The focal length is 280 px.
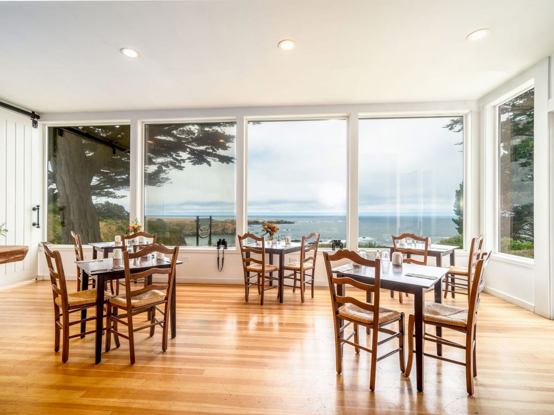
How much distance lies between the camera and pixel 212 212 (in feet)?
19.2

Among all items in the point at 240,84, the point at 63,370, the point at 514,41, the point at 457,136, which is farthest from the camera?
the point at 457,136

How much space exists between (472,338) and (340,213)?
352cm

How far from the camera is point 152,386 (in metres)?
2.23

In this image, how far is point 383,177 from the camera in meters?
5.56

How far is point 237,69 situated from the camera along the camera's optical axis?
13.3ft

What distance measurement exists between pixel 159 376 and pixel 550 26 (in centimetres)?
536

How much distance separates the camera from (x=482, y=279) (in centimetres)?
215

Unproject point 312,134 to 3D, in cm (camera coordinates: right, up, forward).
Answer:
(73, 151, 573)

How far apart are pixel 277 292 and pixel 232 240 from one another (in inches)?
56.6

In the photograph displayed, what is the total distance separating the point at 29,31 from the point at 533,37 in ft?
19.1

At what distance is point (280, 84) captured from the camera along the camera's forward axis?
4.54 m

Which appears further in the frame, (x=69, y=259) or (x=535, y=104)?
(x=69, y=259)

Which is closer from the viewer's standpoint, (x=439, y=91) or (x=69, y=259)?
(x=439, y=91)

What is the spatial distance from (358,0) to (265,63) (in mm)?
1515

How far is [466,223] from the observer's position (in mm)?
5270

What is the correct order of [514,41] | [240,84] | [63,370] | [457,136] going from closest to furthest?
1. [63,370]
2. [514,41]
3. [240,84]
4. [457,136]

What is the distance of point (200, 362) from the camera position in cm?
259

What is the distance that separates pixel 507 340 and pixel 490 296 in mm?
1926

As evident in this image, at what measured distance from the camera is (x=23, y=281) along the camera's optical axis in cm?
559

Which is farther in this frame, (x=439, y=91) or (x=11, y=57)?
(x=439, y=91)

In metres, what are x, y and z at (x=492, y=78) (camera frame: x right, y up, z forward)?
(3.35, 2.01, 4.32)

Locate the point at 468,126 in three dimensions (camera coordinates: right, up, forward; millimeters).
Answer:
(3627, 1536, 5281)
